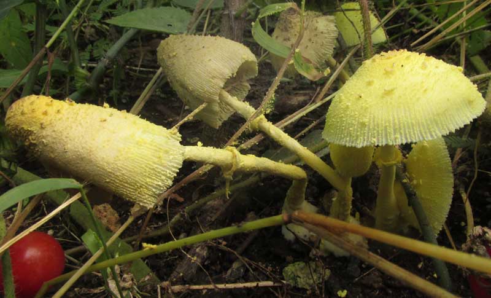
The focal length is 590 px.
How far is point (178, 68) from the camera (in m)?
0.21
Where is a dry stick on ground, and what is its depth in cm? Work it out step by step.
Pixel: (224, 286)
Endpoints: (162, 286), (285, 283)
Span in pixels = sqrt((285 - 162)^2 + (286 - 283)^2) = 123 px
Real span: about 4.4 cm
Depth = focal length * real span / span in pixels = 590 * 4.4 / 123 = 21.1 cm
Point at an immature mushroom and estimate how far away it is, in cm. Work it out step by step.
Pixel: (123, 149)
Endpoints: (5, 122), (305, 186)
Span in pixels = sqrt((305 - 5)^2 + (186 - 122)^2) = 307 px
Real span: about 8.7 cm
Depth = focal length * real span / span in pixels = 590 * 8.7 / 307 = 16.7 cm
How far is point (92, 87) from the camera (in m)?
0.27
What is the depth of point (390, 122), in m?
0.17
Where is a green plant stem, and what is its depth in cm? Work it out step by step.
Pixel: (177, 244)
Endpoints: (43, 285), (282, 217)
Span in pixels = sqrt((282 - 43)^2 + (285 - 217)^2) = 248 px
Real span: about 7.4 cm
Depth = focal length * real span / span in pixels = 590 * 7.4 / 248 = 17.6 cm
